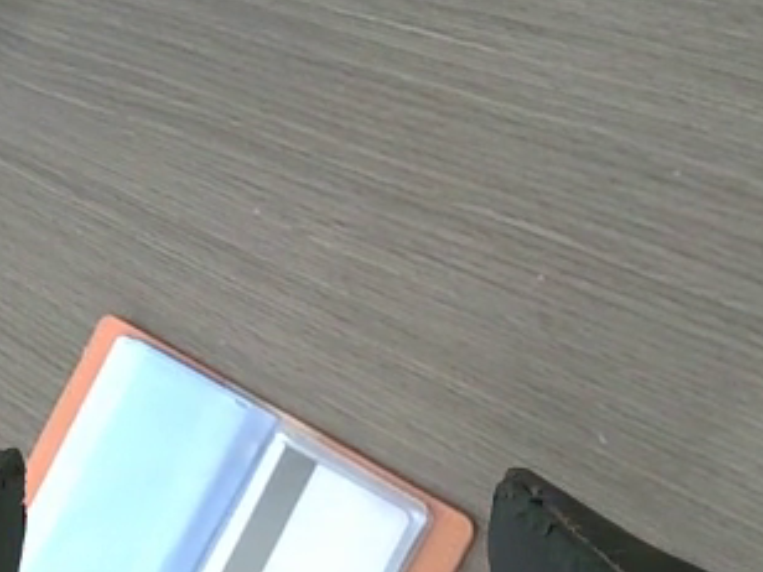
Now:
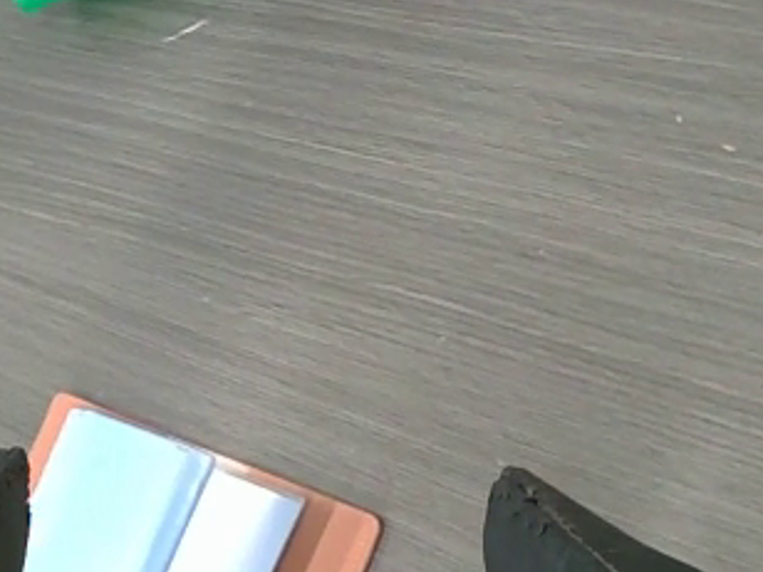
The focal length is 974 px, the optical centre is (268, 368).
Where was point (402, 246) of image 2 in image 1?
[498, 157]
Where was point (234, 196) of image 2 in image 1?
[296, 86]
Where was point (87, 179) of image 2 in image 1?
[128, 59]
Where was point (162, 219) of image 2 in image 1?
[210, 110]
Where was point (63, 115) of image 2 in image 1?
out of view
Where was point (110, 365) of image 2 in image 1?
[142, 283]
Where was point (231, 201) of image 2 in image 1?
[293, 92]
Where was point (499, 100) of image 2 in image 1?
out of view
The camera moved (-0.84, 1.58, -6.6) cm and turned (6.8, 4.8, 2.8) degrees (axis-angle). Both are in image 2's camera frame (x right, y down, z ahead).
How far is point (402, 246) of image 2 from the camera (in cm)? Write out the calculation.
In image 1: (498, 157)
Lens distortion: small
Corrected for the turn = (498, 157) rotated by (-6.8, -4.8, -2.8) degrees = (402, 269)
Parallax in y = 269 - 246 = 23 px
Pixels from centre = 269 - 368 = -99 px
Depth = (focal length · move down - pixels from centre · move ahead) / parallax = (974 · 1.58 - (-99) · (-6.6)) / 23 = (1538.92 - 653.4) / 23 = 885.52 / 23 = 38.5 cm
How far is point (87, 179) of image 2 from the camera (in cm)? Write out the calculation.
In image 1: (128, 59)
Lens distortion: small
Corrected for the turn = (128, 59) rotated by (-6.8, -4.8, -2.8) degrees = (37, 187)
Parallax in x = 37 - 87 = -50 px
Pixels from centre = 37 - 268 = -231 px
Depth = (focal length · move right - pixels from centre · move ahead) / parallax = (974 · (-0.84) - (-231) · (-6.6)) / (-50) = (-818.16 - 1524.6) / (-50) = -2342.76 / (-50) = 46.9 cm
